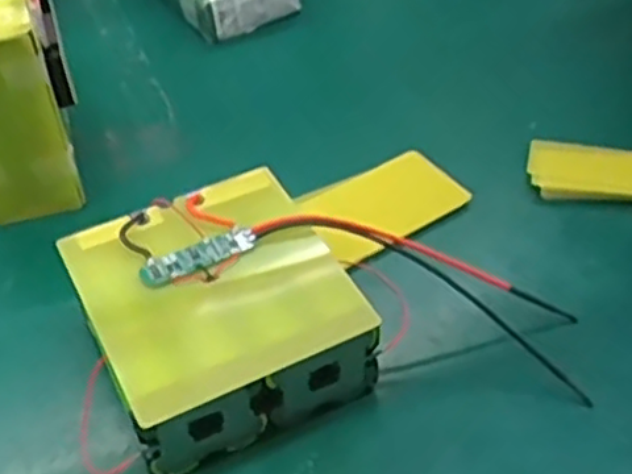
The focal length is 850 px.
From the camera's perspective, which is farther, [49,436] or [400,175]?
[400,175]

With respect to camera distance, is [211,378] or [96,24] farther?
[96,24]

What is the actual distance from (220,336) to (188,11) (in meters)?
0.426

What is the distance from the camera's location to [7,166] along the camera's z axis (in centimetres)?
58.1

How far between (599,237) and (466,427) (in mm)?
190

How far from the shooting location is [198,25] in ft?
2.553

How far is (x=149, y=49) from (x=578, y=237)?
0.419 m

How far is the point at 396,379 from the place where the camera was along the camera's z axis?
0.507 metres

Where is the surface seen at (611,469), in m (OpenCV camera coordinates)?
(0.160, 0.126, 0.455)

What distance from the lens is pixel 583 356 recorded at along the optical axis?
19.77 inches

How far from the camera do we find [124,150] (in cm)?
66.3

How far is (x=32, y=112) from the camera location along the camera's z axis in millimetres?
562

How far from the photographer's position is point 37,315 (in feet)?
1.803

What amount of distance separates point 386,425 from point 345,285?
0.088 m

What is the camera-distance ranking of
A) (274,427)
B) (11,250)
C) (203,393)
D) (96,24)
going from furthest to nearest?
1. (96,24)
2. (11,250)
3. (274,427)
4. (203,393)

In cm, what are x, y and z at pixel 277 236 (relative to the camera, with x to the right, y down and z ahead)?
(-2.2, 0.0, 48.2)

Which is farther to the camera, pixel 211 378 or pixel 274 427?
pixel 274 427

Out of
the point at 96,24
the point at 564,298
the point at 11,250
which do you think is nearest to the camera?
the point at 564,298

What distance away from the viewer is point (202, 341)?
0.441 meters

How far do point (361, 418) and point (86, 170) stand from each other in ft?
0.986

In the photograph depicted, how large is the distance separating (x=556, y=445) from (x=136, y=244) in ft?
0.848

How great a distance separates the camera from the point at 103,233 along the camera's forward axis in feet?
1.607

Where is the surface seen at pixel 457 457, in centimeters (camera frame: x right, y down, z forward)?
(7.8, 12.1, 46.4)
